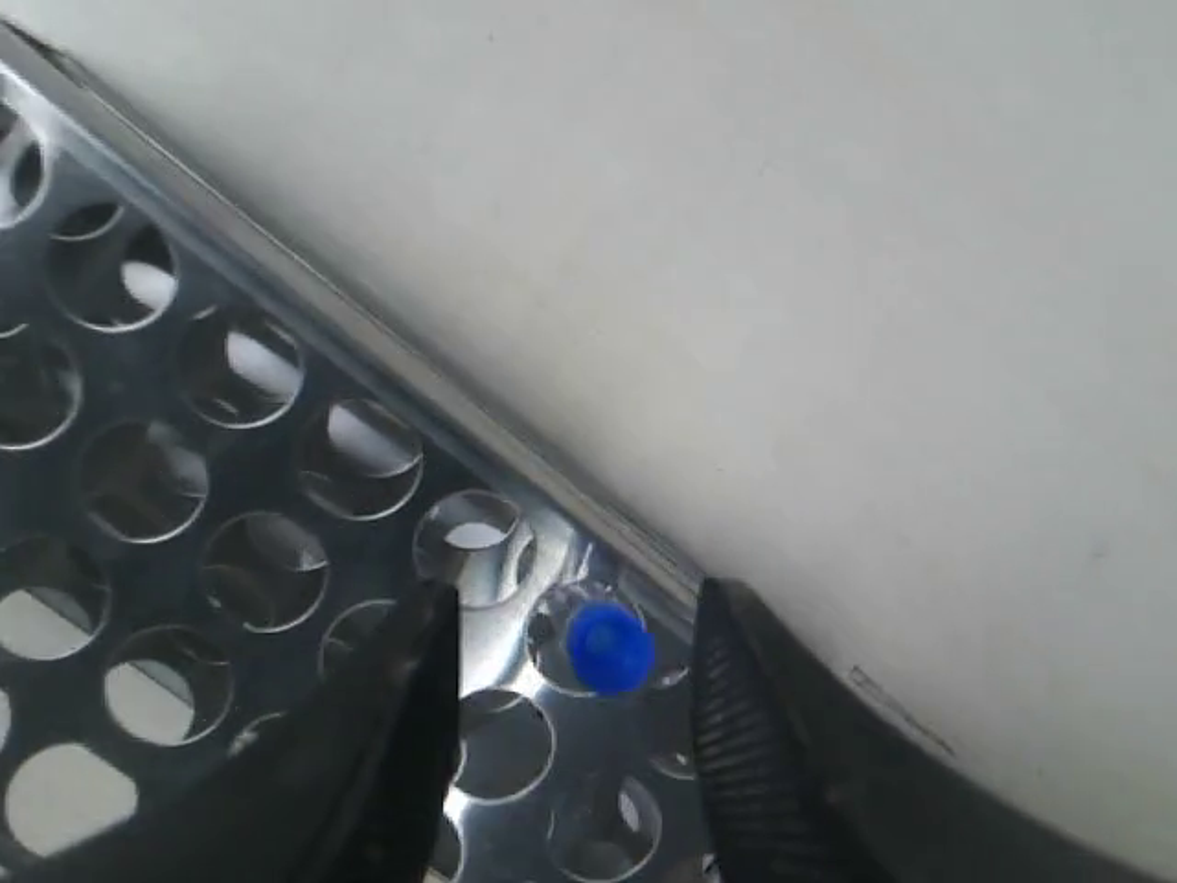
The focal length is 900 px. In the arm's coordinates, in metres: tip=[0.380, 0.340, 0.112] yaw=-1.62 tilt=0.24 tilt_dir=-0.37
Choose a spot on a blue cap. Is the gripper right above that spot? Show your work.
Blue cap: pixel (607, 642)
Spot straight below the gripper: (573, 607)
Offset right in the picture ≈ 0.004 m
Offset up in the picture ≈ -0.004 m
Picture right, in the arm's axes = (cos(yaw), sin(yaw)) = (cos(-1.62), sin(-1.62)) = (-0.049, -0.999)
Picture up, in the arm's axes = (-sin(yaw), cos(yaw)) = (0.999, -0.049)
Move = offset right · picture right + offset up · picture up = 0.004 · (-0.049, -0.999) + (-0.004) · (0.999, -0.049) = (-0.004, -0.004) m
Goal = tip + move = (0.380, 0.340) + (-0.004, -0.004) = (0.376, 0.336) m
Distance to move = √((-0.004)² + (-0.004)²) = 0.006 m
Lined up (within 0.02 m)? 0.006 < 0.02, so yes
